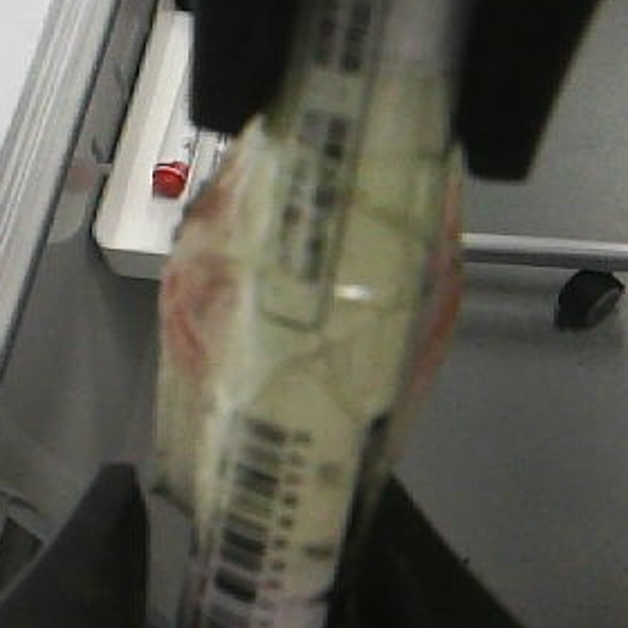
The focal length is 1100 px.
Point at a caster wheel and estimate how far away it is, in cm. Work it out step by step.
Position in the image: (588, 297)
Edges: (559, 328), (611, 275)
Span in pixels = √((611 − 559)² + (328 − 275)²) = 74 px
Actual span ≈ 7.8 cm
Depth = focal length × actual span / span in pixels = 1100 × 7.8 / 74 = 115.9 cm
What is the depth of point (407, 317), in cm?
8.7
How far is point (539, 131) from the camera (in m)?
0.084
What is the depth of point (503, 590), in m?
1.042
